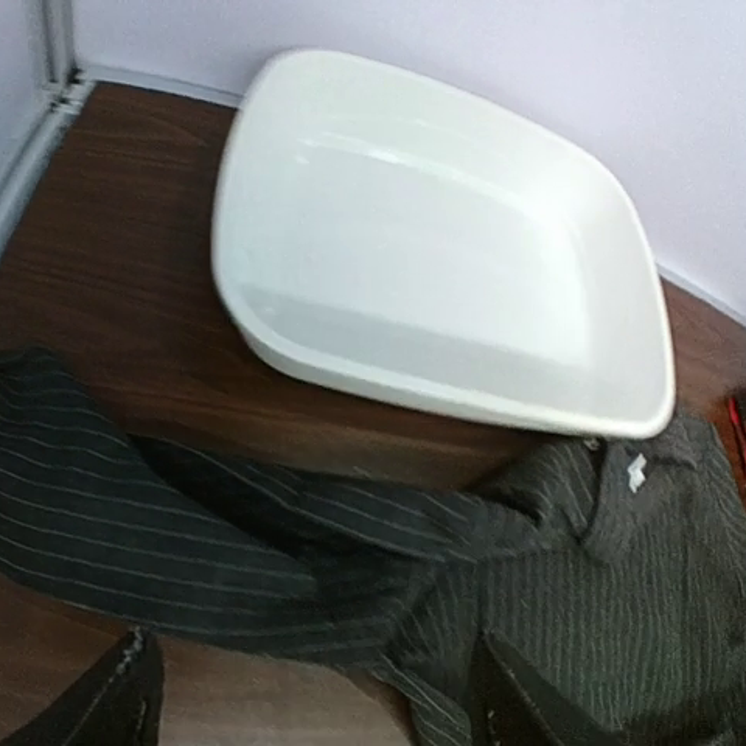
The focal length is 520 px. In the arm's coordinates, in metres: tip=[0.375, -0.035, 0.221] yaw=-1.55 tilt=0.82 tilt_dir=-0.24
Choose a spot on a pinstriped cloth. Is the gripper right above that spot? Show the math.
Pinstriped cloth: at (633, 597)
Going straight down, the gripper lands at: (227, 608)
Offset right in the image: about 0.340 m
Offset up in the image: about -0.020 m (measured in the arm's xy plane; from this camera angle, the point appears above the landing spot)
Image right, in the arm's axes = (cos(yaw), sin(yaw)) = (cos(-1.55), sin(-1.55)) = (0.021, -1.000)
Image up, in the arm's axes = (-sin(yaw), cos(yaw)) = (1.000, 0.021)
Move = offset right * image right + offset up * image up = 0.340 * (0.021, -1.000) + (-0.020) * (1.000, 0.021) = (-0.013, -0.340) m
Target = tip + move = (0.375, -0.035) + (-0.013, -0.340) = (0.362, -0.375) m
Length of the move = sqrt((-0.013)^2 + (-0.340)^2) = 0.340 m
Lined up (within 0.02 m)? 0.340 >= 0.02, so no
